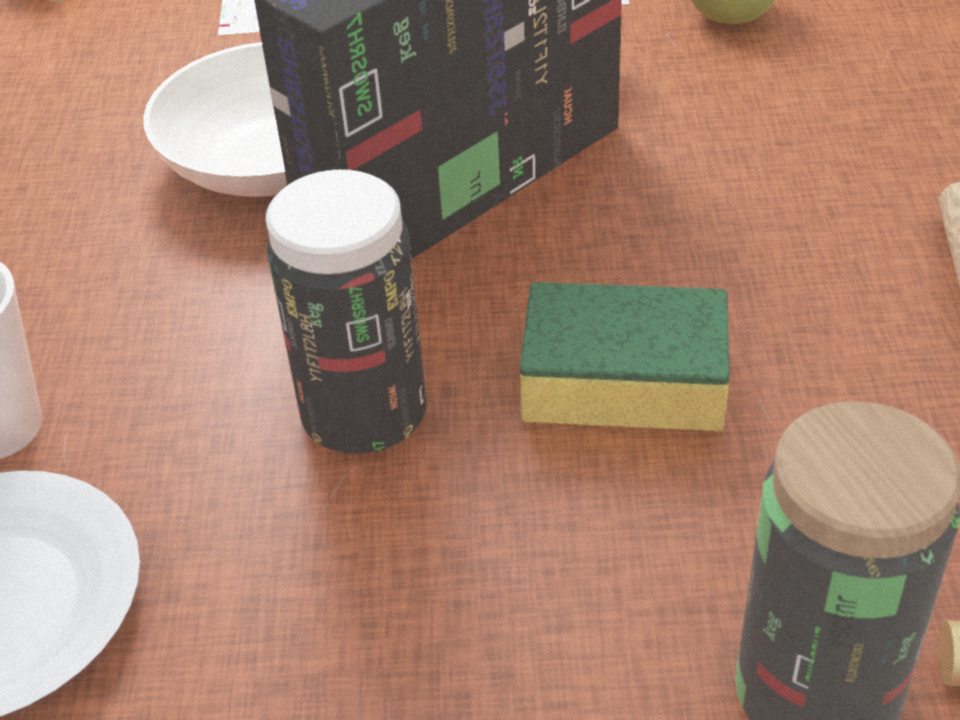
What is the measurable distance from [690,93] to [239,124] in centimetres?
29.7

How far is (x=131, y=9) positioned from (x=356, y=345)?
50.7 cm

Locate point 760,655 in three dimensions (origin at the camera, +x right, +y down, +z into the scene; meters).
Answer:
(0.109, 0.114, 0.530)

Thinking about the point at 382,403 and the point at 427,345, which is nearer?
the point at 382,403

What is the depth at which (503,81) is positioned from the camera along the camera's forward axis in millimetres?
773

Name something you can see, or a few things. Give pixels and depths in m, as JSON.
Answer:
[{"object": "jar", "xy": [846, 564], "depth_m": 0.466}]

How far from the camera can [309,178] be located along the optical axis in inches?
24.79

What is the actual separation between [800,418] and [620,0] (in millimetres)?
399

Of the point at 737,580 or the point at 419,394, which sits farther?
the point at 419,394

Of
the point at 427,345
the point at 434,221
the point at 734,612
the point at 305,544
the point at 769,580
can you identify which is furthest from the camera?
the point at 434,221

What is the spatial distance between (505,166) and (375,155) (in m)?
0.111

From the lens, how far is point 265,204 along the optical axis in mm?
838

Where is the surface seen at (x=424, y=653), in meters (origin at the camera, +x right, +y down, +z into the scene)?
(-0.024, 0.129, 0.600)

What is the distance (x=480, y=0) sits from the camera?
727 mm

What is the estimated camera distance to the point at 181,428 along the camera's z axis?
2.314ft

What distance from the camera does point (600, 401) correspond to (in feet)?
2.225

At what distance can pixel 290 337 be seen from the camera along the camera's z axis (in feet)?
2.101

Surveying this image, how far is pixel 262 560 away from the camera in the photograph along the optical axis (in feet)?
2.104
